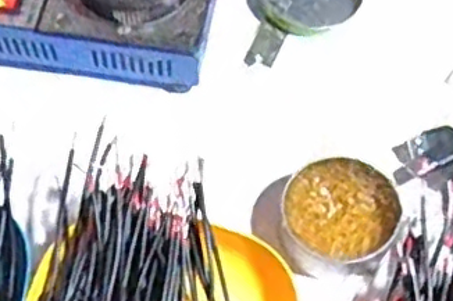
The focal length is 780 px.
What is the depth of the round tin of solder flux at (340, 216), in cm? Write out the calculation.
Edges: (280, 216), (401, 216)
Physical size ≈ 6.6 cm
Size in the image = 401 - 280 = 121 px
Distance from the camera = focal length * physical size / size in the image = 780 * 6.6 / 121 = 42.5 cm
